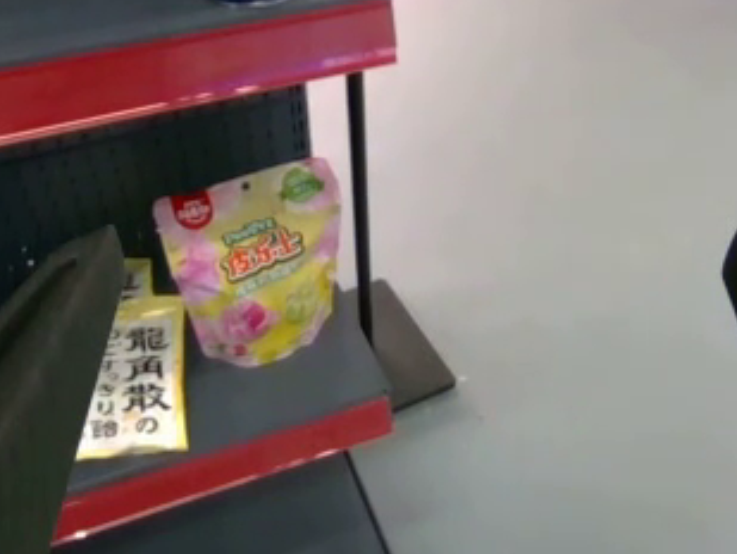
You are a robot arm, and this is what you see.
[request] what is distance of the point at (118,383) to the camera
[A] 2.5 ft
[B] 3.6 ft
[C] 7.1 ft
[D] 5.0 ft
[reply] [A]
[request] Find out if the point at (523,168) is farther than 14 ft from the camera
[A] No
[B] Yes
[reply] [A]
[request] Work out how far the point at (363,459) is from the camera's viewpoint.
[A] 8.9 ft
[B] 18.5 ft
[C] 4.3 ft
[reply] [C]
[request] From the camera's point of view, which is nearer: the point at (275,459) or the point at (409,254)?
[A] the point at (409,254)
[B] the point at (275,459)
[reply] [B]
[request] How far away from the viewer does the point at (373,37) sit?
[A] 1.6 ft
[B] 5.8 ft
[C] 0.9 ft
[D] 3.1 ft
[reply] [A]
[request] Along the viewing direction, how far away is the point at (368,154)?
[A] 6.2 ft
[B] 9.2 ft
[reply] [A]
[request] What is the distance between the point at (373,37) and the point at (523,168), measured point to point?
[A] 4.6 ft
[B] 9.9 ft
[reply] [A]
